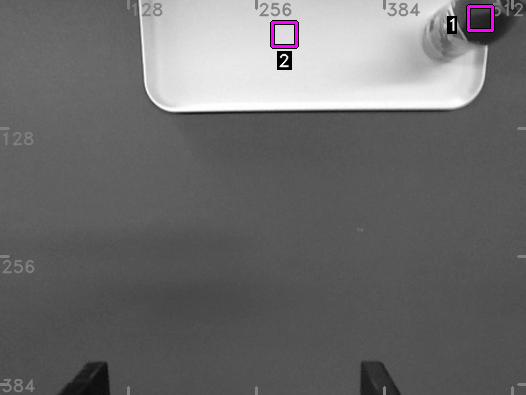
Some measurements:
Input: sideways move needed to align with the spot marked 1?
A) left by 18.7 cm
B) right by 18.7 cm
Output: B
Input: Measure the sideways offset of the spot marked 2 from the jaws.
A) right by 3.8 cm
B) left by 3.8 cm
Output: A
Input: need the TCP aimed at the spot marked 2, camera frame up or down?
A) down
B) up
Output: B
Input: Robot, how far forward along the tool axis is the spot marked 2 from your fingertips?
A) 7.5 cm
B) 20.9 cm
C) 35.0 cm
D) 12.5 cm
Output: C
